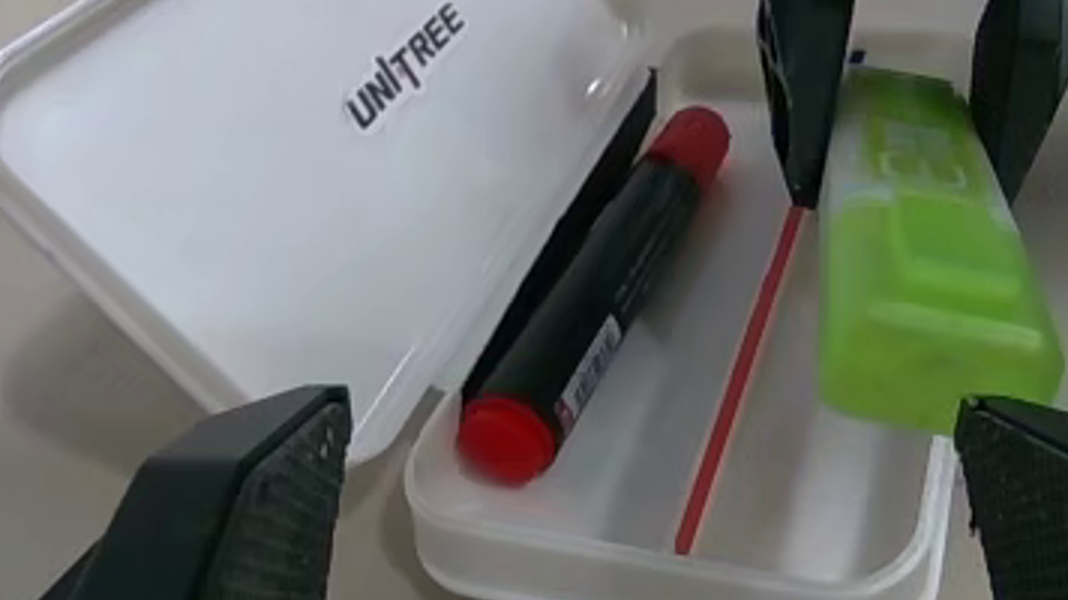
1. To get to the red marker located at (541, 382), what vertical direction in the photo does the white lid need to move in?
Down.
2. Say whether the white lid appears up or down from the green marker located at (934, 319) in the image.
Up.
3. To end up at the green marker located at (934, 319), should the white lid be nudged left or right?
Right.
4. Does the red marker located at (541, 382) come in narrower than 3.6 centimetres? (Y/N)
Y.
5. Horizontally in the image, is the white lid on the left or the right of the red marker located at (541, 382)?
Left.
